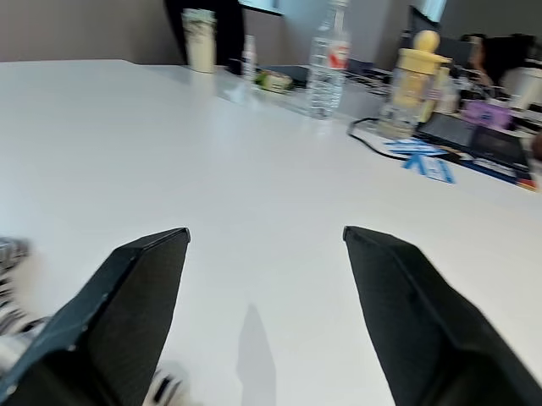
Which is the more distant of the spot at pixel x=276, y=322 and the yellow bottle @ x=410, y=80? yellow bottle @ x=410, y=80
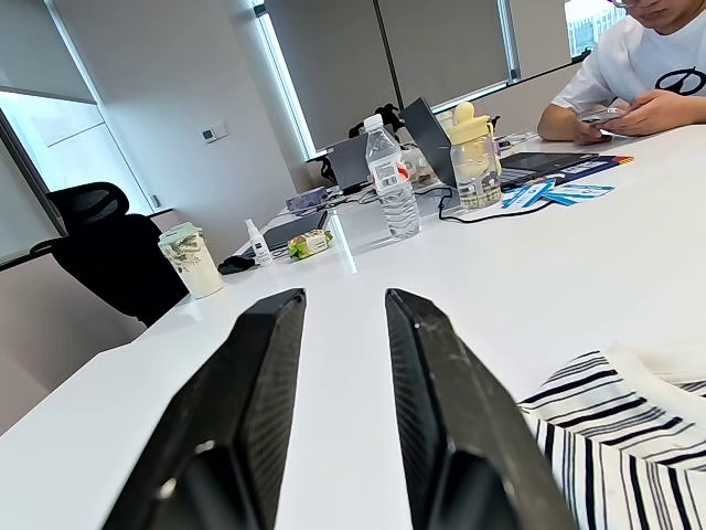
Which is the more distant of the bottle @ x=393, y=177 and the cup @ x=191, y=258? cup
